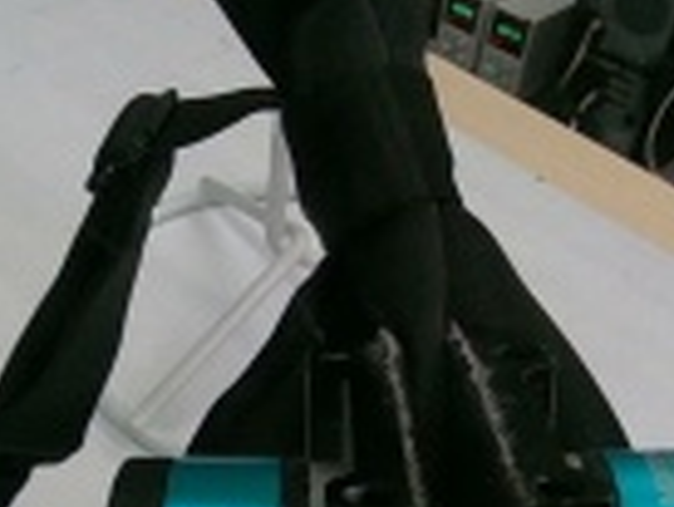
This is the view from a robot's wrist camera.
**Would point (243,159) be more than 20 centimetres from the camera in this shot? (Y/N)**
Y

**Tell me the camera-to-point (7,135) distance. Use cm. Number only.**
39.1

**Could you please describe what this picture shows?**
A black fabric item with a strap hangs in front of a white metal frame, above a pale floor, with electronic equipment in the upper right and the gripper's black and teal parts along the bottom.

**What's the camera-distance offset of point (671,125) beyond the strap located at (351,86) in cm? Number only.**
154.6

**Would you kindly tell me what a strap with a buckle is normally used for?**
It is normally used to fasten, hold or carry something.

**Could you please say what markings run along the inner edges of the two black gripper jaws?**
Rough, pale, speckled lines

